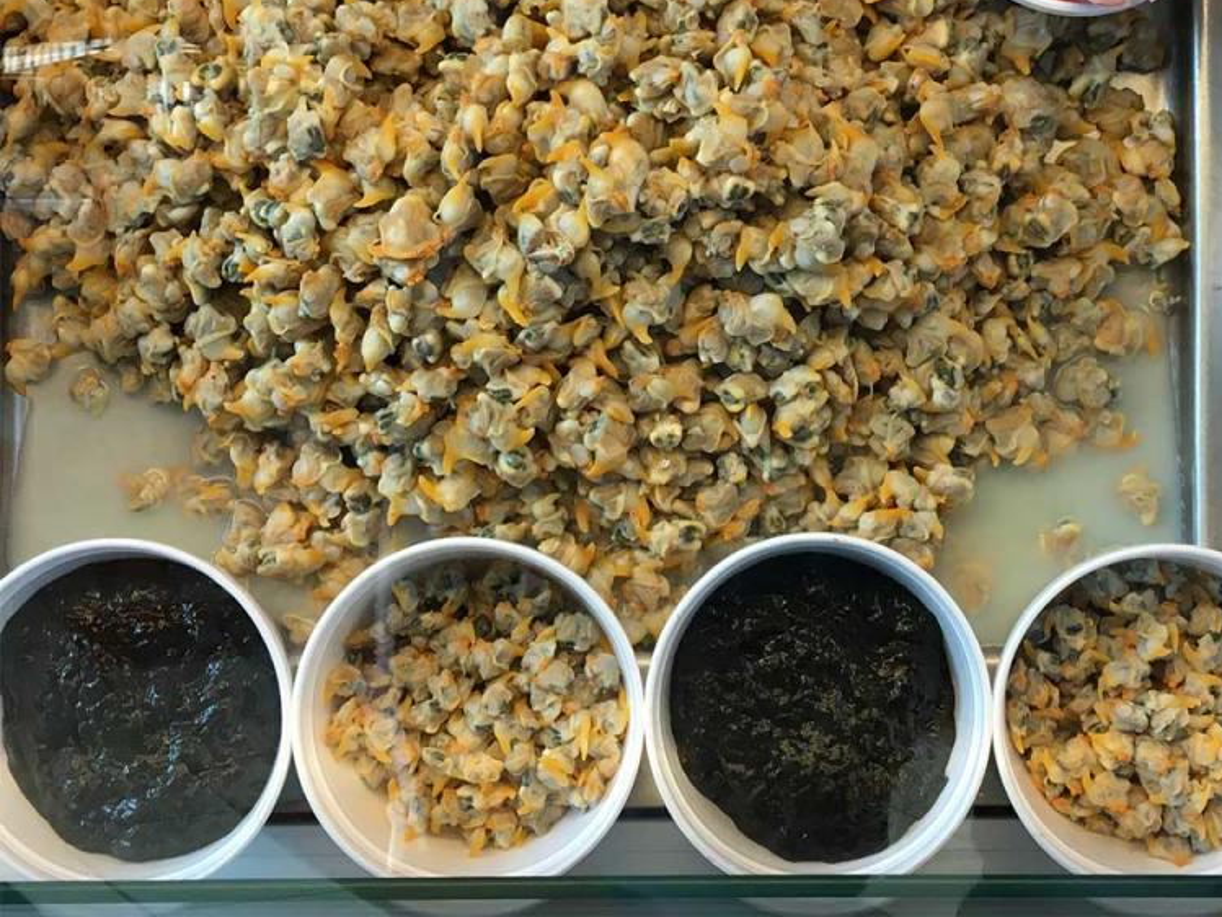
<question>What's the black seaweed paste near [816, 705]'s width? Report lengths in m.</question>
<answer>0.094</answer>
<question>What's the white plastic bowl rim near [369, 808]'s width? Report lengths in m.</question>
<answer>0.118</answer>
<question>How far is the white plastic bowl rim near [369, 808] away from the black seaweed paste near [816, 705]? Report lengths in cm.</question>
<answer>15.4</answer>
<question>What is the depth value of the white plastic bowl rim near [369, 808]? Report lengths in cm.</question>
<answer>64.2</answer>
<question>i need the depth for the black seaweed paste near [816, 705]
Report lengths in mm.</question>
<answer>640</answer>
